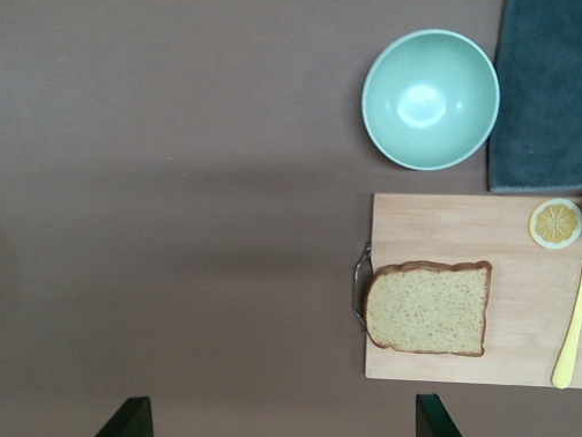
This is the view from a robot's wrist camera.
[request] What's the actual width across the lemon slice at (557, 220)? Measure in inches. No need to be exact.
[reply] 2
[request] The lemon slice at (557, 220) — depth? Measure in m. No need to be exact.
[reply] 0.50
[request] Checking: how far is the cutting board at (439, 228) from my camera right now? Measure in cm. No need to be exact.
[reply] 51
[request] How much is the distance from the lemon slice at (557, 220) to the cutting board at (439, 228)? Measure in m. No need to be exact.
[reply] 0.13
